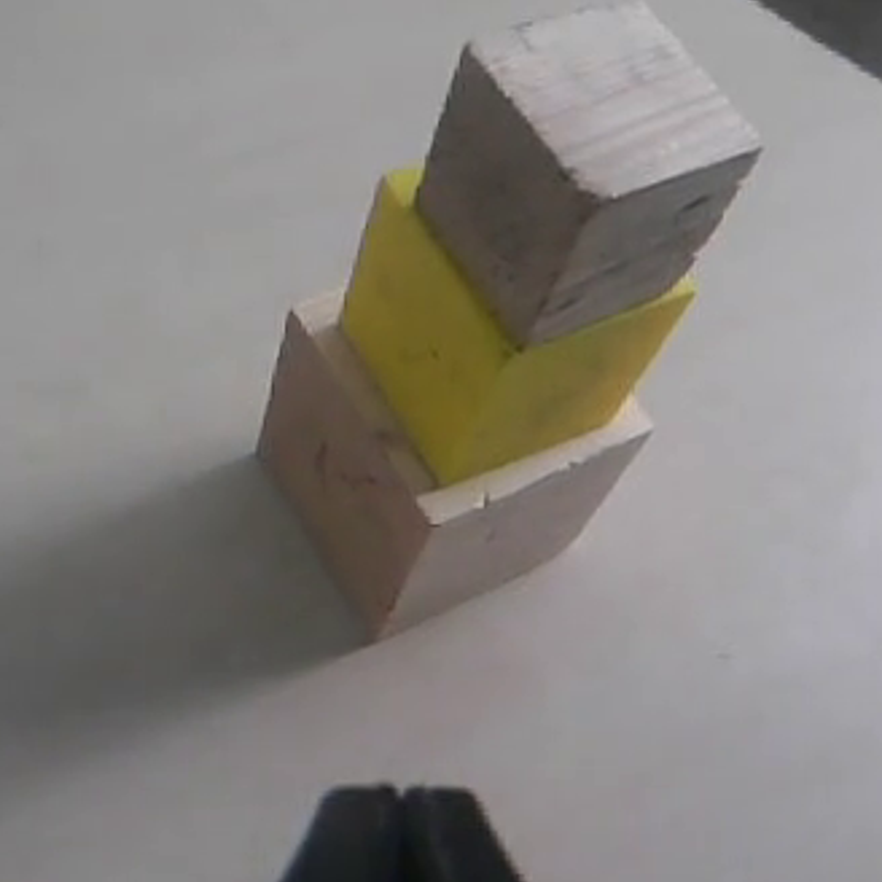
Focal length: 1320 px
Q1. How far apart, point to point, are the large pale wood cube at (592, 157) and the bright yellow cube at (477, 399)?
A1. Roughly 7.2 centimeters

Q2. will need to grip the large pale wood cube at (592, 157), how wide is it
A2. Roughly 6.8 centimeters

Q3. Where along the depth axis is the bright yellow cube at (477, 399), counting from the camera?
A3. Roughly 32.6 centimeters

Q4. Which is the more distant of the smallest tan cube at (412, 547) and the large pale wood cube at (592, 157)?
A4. The smallest tan cube

